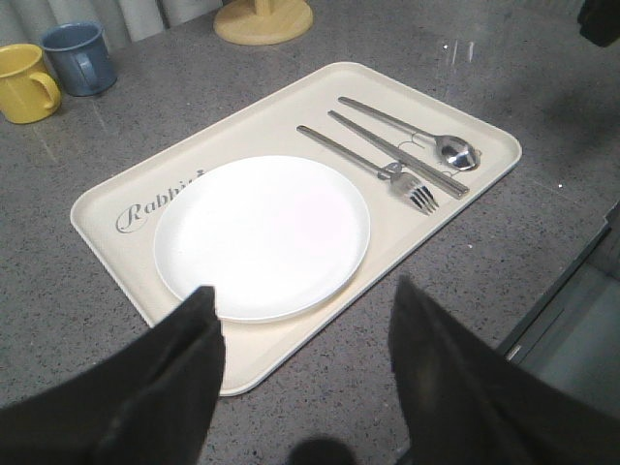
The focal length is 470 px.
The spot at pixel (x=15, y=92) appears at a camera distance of 543 mm.
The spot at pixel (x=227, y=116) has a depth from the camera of 557 mm.
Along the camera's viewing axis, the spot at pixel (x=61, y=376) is 344 mm out.
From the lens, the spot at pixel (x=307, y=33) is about 687 mm away.
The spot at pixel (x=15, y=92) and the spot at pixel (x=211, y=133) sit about 232 mm from each other.
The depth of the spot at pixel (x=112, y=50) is 701 mm.
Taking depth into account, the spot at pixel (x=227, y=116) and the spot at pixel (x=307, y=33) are 216 mm apart.
